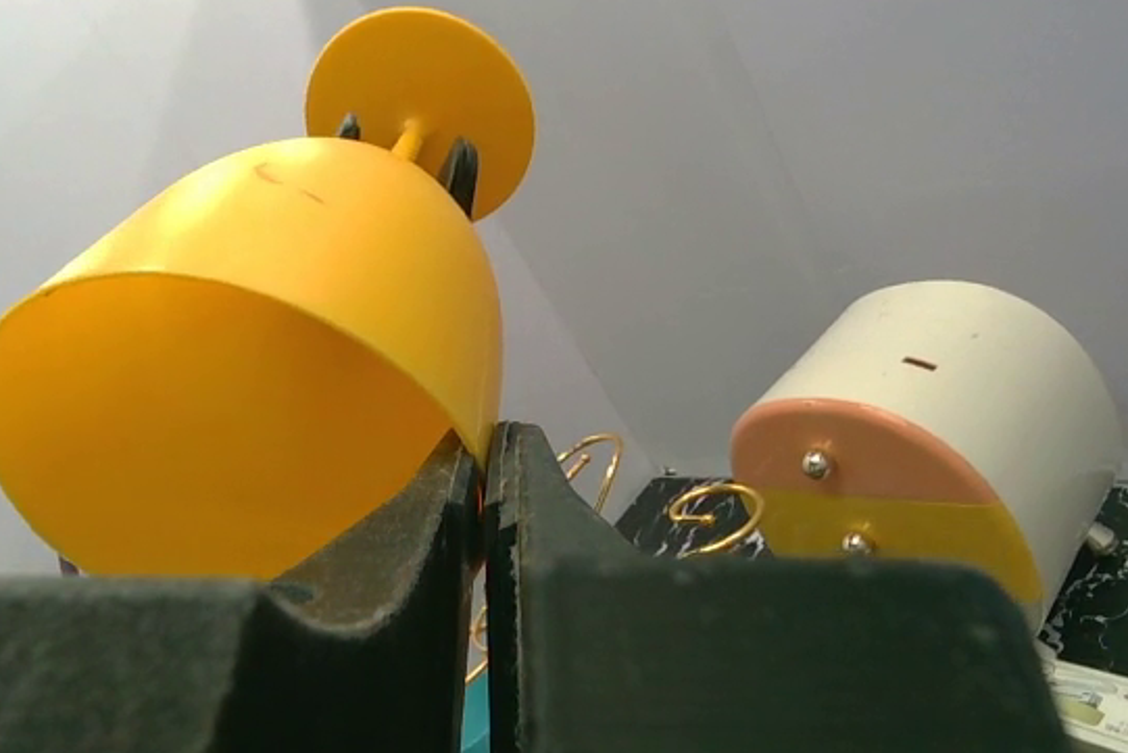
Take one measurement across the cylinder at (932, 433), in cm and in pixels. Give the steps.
Actual size: about 24.6 cm
Edges: (771, 389), (1110, 483)
Size in pixels = sqrt((1110 - 771)^2 + (483 - 389)^2) = 352 px
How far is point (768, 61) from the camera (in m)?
0.72
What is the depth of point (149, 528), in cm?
15.5
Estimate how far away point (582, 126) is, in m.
0.91
